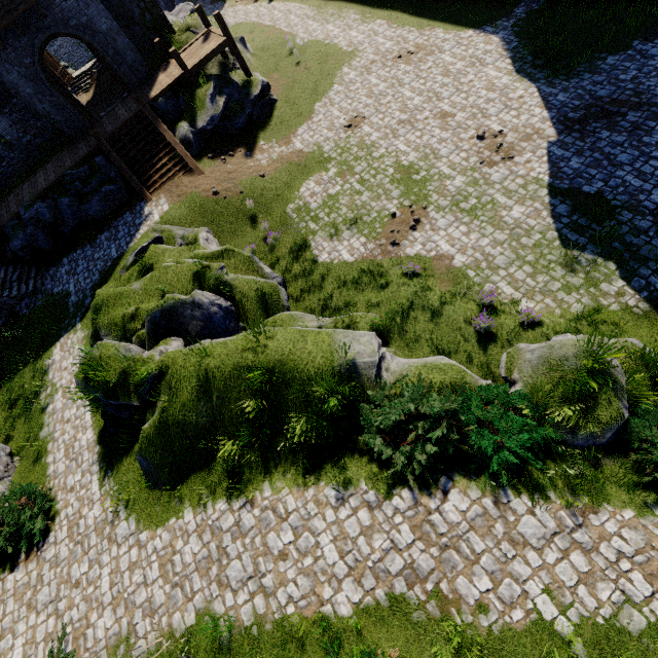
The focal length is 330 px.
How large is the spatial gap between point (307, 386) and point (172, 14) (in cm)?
2969

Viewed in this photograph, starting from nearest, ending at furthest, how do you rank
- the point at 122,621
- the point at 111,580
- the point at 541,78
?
the point at 122,621
the point at 111,580
the point at 541,78

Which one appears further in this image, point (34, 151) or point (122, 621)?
point (34, 151)

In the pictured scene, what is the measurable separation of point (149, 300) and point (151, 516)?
7722mm

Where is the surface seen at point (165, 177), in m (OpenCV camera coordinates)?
(-8.86, -8.19, 17.77)

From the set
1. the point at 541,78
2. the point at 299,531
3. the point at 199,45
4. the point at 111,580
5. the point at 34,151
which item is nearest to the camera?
the point at 299,531

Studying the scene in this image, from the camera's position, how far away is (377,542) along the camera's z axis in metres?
6.82

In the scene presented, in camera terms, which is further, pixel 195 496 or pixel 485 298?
pixel 485 298

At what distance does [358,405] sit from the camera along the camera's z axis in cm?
802

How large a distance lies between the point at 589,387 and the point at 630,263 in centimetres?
563

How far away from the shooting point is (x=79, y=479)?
10461mm

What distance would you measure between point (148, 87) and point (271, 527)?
23.3 m

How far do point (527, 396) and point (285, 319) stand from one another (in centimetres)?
765

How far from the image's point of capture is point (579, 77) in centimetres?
1384

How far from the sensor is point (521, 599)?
5945mm

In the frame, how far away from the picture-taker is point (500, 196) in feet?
40.7

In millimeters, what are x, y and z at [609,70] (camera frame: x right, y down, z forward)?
(11509, -10622, 13516)

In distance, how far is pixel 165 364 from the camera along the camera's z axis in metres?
9.67

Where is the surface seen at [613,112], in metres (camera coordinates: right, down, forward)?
(10.71, -8.15, 12.39)

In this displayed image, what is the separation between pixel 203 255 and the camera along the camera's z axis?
12.9 m

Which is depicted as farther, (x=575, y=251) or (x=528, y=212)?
(x=528, y=212)

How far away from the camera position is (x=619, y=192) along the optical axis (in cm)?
1086

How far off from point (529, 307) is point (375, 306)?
4758 mm
